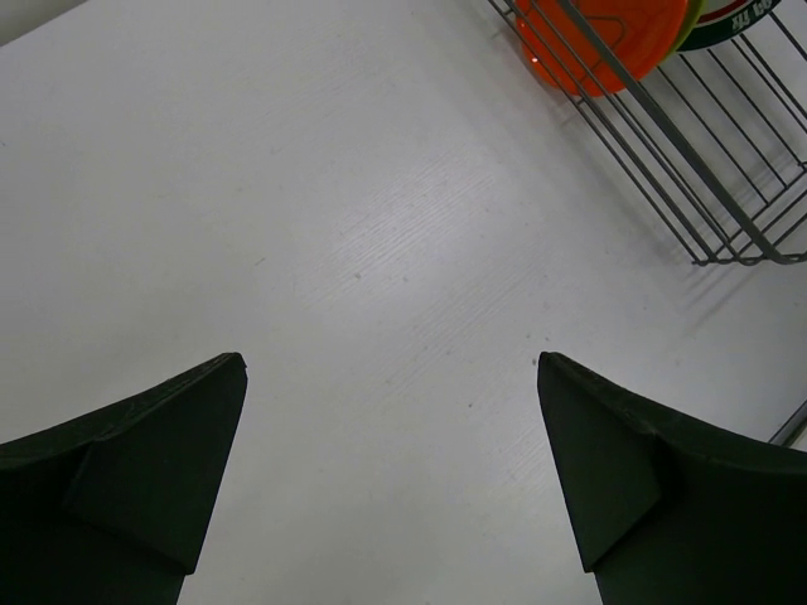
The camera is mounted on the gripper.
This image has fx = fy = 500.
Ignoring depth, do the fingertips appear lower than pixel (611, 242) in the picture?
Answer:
yes
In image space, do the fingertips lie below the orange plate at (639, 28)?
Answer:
yes
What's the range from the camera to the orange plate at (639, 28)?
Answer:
38.9 centimetres
